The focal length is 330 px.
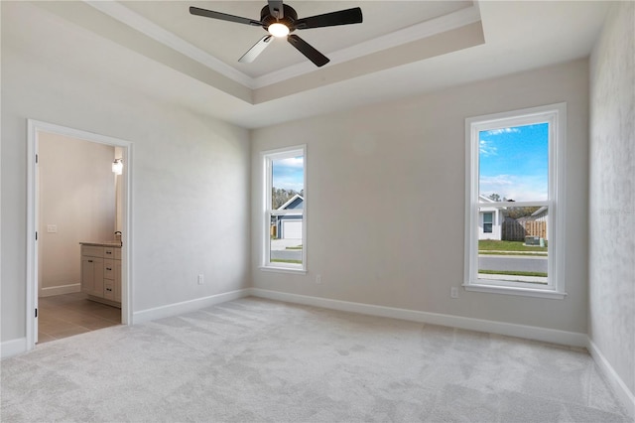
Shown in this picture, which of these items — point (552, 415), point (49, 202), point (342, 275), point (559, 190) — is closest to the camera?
point (552, 415)

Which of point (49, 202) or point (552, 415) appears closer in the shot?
point (552, 415)

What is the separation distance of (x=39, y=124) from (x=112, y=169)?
10.7 feet

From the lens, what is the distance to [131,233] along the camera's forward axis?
12.9ft

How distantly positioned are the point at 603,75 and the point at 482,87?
1146 mm

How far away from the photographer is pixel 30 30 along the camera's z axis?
2711mm

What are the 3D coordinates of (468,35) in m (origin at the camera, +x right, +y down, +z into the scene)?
(1.37, -1.59, 3.01)

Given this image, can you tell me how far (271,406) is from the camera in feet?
7.04

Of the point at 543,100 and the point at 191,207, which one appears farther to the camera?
the point at 191,207

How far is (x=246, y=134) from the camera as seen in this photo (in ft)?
18.2

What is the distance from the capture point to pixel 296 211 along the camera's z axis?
207 inches

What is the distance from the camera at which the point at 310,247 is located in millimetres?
4961

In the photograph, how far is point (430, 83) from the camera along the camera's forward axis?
3.78 meters

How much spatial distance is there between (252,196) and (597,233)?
14.8 feet

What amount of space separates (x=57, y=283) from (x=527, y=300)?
22.6 feet

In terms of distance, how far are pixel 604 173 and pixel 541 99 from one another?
1.12 meters

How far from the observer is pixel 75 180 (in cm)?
587

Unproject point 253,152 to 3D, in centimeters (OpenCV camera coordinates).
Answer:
(-108, -100, 560)

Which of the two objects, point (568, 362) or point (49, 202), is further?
point (49, 202)

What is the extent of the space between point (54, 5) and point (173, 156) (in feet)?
6.78

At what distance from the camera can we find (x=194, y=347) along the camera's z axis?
3176 mm

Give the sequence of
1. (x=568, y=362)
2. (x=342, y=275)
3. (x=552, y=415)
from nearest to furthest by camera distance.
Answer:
(x=552, y=415), (x=568, y=362), (x=342, y=275)

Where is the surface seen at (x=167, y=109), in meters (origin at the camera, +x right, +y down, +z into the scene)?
(-1.96, -1.32, 4.33)
